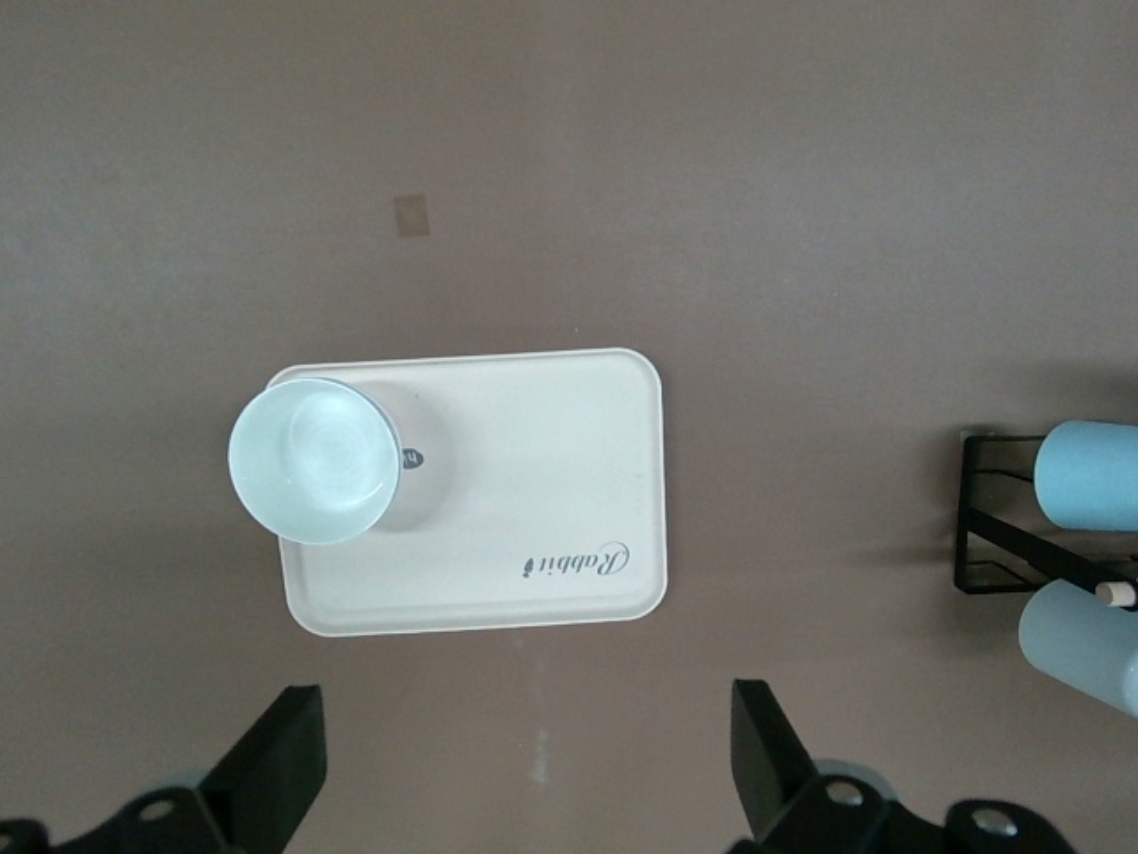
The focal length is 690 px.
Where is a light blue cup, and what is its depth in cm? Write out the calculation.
Pixel: (313, 445)
Endpoints: (314, 378), (314, 543)
Apparent span = 543 − 378 = 165 px
True span ≈ 11.9 cm
Depth = focal length × true span ÷ apparent span = 690 × 11.9 ÷ 165 = 49.8 cm
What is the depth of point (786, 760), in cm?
11.6
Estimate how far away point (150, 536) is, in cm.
54.9
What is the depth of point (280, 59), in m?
0.49
